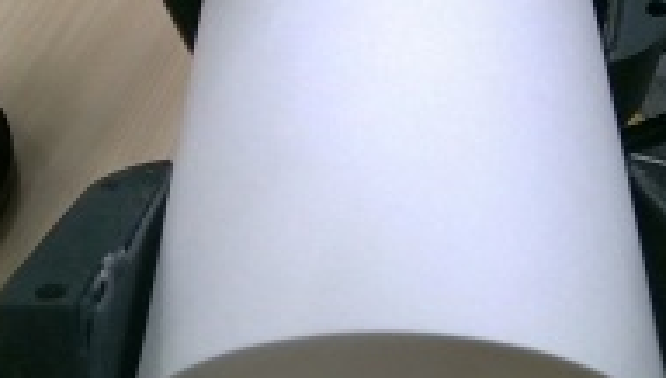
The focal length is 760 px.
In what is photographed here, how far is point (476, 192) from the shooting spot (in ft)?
0.211

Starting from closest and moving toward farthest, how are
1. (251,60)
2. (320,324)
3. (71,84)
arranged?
1. (320,324)
2. (251,60)
3. (71,84)

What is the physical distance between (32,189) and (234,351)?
0.186m

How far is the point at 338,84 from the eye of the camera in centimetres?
7.1

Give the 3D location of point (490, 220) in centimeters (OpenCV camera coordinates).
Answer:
(1.3, 0.3, 6.3)

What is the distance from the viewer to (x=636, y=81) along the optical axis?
11.7cm

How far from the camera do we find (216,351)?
62 mm

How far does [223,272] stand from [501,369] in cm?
2.5

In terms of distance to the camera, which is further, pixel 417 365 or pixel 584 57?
pixel 584 57

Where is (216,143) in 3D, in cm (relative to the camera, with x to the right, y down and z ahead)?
(-1.2, -0.5, 7.6)

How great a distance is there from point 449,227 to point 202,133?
30 millimetres

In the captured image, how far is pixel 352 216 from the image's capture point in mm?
63

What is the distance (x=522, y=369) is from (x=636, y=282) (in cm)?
1.7

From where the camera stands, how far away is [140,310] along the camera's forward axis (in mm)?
79

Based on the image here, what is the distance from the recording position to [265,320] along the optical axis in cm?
6.1

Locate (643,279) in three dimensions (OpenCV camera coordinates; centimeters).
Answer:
(3.0, 0.9, 7.4)

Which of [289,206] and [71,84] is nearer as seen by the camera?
[289,206]

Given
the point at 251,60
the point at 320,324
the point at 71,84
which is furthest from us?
the point at 71,84

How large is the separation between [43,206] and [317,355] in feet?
0.602

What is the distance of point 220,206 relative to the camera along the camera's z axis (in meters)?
0.071

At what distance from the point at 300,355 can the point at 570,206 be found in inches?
1.09

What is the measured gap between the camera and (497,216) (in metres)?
0.064
